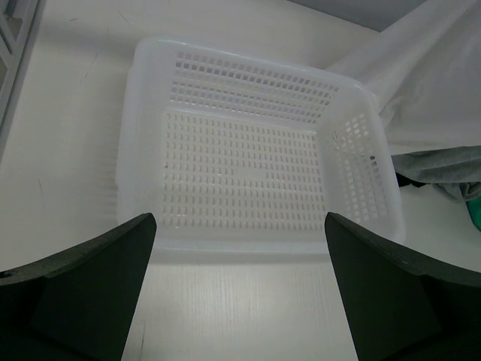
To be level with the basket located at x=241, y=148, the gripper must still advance 25.0 cm.
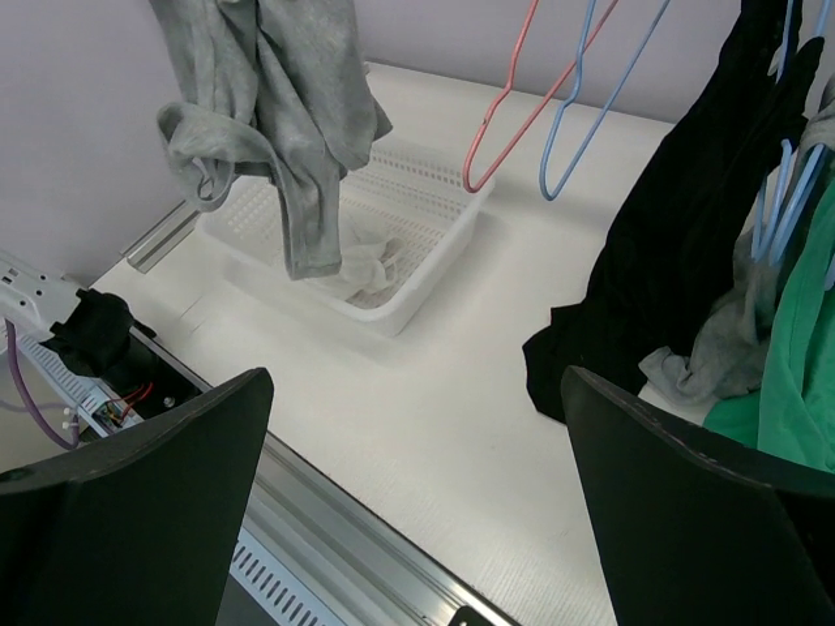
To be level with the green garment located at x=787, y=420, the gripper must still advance 6.6 cm.
